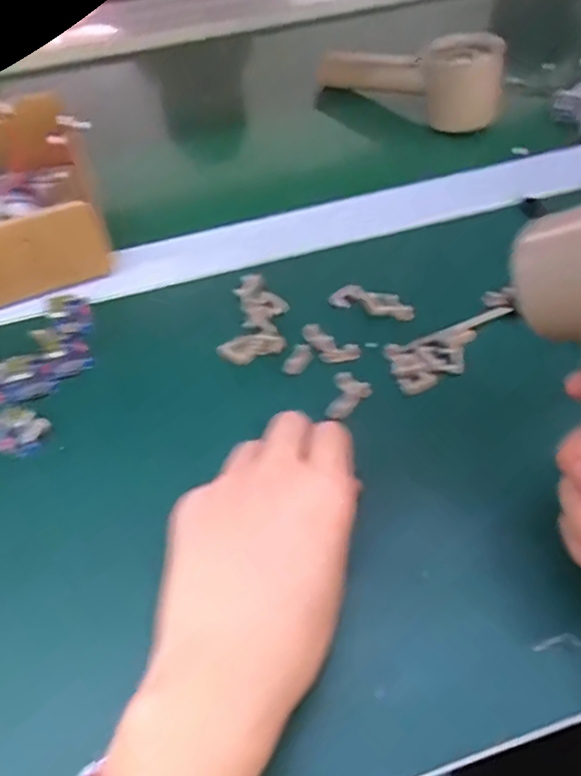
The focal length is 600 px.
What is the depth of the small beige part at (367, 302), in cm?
37.6
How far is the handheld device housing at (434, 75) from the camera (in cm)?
50.3
